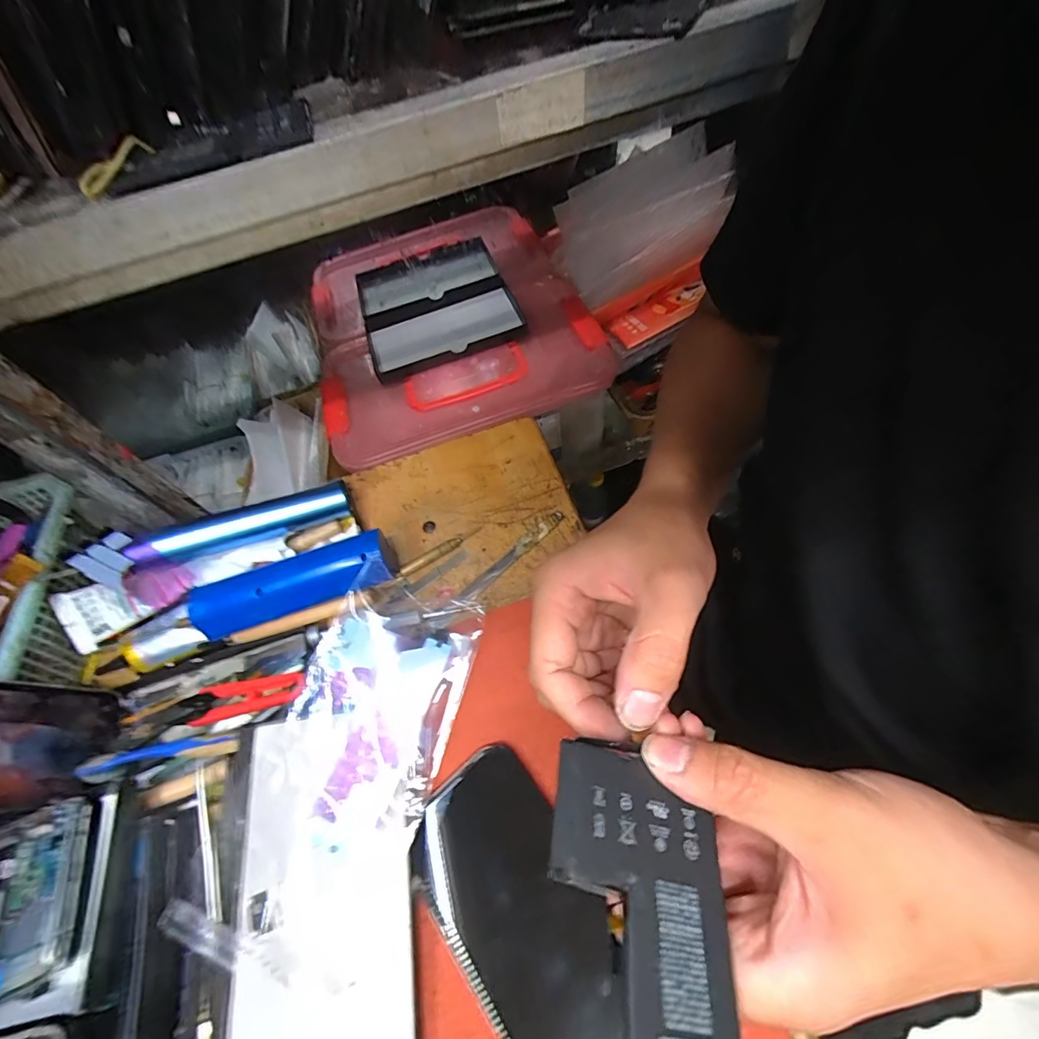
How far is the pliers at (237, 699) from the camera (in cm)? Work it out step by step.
Edge pixels: (186, 722), (301, 691)
True span parallel to the image plane ≈ 7.8 cm
Span in the image = √((301 - 186)² + (722 - 691)²) = 119 px
Focal length ≈ 460 px
Distance from the camera = focal length · true span / span in the image = 460 · 7.8 / 119 = 30.2 cm
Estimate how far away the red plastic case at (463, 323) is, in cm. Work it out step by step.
Edge pixels: (324, 425), (608, 338)
True span parallel to the image plane ≈ 35.8 cm
Span in the image = √((608 - 324)² + (425 - 338)²) = 297 px
Distance from the camera = focal length · true span / span in the image = 460 · 35.8 / 297 = 55.4 cm
